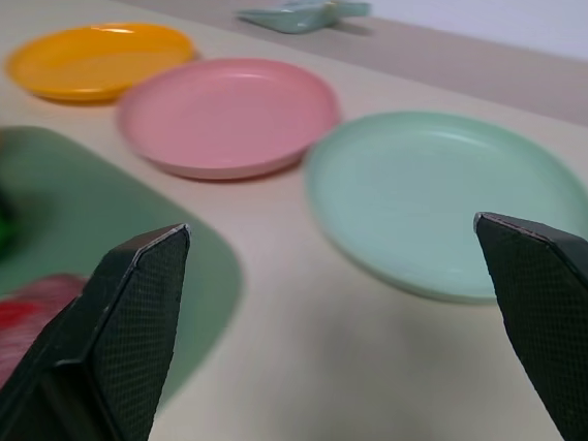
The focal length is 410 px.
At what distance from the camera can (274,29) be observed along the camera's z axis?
1.856 feet

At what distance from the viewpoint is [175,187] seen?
1.006 feet

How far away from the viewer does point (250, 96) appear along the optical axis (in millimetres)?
401

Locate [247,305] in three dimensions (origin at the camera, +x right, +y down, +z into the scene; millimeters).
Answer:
(-26, 47, 230)

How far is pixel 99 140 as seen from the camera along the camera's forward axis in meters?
0.353

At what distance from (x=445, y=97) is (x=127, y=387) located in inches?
16.65

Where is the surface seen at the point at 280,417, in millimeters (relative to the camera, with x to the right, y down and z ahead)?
(-6, 89, 185)

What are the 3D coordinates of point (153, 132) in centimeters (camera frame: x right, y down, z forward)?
(-12.3, -7.7, 35.3)

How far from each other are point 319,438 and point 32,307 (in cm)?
13.4

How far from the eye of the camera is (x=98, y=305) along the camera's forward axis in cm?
6.2

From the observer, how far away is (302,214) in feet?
0.938

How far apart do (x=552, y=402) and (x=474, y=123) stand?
31.2 cm

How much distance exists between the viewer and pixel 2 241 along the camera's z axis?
23.8 cm

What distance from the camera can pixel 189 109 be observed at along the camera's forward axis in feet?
1.259

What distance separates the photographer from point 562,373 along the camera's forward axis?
71 mm

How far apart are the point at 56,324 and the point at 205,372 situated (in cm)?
15.3

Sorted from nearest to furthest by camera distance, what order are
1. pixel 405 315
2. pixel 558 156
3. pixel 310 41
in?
pixel 405 315 < pixel 558 156 < pixel 310 41

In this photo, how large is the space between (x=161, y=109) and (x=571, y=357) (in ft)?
1.248

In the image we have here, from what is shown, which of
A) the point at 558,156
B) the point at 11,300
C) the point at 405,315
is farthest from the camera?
the point at 558,156

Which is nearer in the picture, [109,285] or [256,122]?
[109,285]

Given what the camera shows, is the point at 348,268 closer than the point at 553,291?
No

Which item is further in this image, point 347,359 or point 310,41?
point 310,41

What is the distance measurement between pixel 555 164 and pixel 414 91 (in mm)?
169
